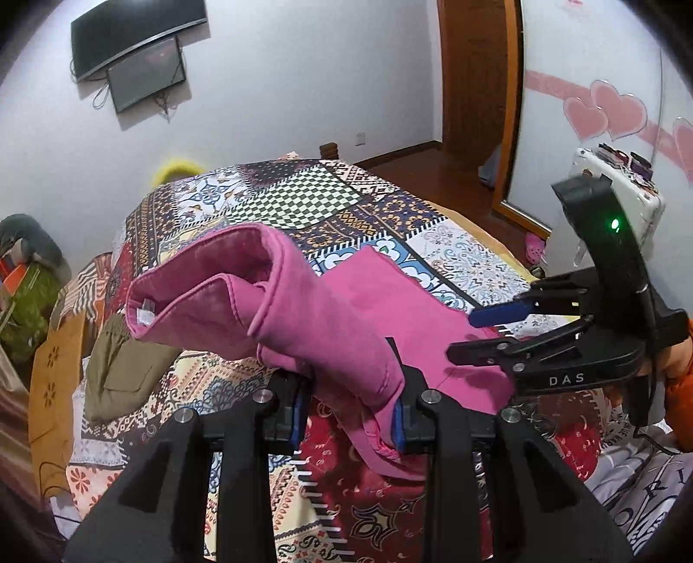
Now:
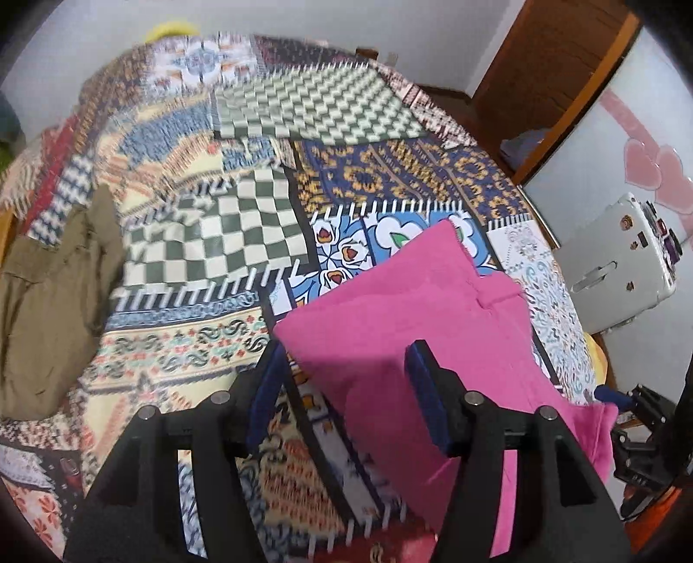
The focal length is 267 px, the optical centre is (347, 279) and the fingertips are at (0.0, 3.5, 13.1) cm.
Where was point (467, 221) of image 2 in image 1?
[390, 240]
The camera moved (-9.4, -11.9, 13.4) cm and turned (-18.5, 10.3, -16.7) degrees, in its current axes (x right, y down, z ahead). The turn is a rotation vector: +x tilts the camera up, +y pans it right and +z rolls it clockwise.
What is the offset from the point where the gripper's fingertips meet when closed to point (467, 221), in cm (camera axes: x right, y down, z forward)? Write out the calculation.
Match in image 1: (390, 240)
Lens distortion: too large to triangulate
Depth by eye ~ 25.3 cm
Right of the camera ~ 12.4 cm
Down from the camera ~ -6.0 cm
Offset = (right, down, depth) - fingertips = (12.4, -6.0, 25.3) - (0.0, 3.5, 13.1) = (12.4, -9.5, 12.2) cm
Would the fingertips close on that exact spot? no
